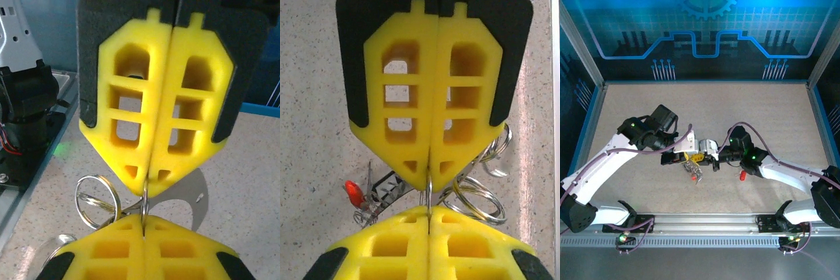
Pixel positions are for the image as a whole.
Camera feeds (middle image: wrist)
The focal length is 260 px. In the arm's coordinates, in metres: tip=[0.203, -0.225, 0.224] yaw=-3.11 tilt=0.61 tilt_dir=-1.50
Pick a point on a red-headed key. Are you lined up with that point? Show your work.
Red-headed key: pixel (352, 193)
Where the gripper would land, going straight down: (435, 179)
Offset right in the picture ≈ -0.095 m
Offset up in the picture ≈ -0.015 m
Picture right, in the arm's axes = (cos(yaw), sin(yaw)) = (cos(-3.11), sin(-3.11)) = (-1.000, -0.032)
Picture up, in the arm's axes = (-sin(yaw), cos(yaw)) = (0.032, -1.000)
Move = offset right × picture right + offset up × picture up = -0.095 × (-1.000, -0.032) + (-0.015) × (0.032, -1.000) = (0.095, 0.018) m
Target = tip + move = (0.203, -0.225) + (0.095, 0.018) = (0.298, -0.207) m
Length of the move = √(0.095² + 0.018²) = 0.097 m
Lined up (within 0.02 m)? 0.097 ≥ 0.02, so no
